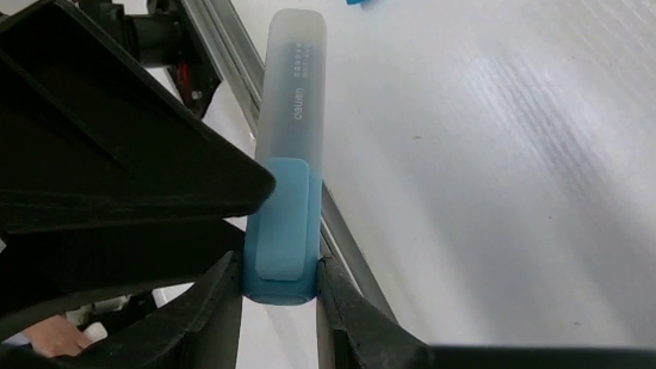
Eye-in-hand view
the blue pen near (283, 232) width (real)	2.2 cm.
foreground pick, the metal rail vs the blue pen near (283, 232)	The blue pen.
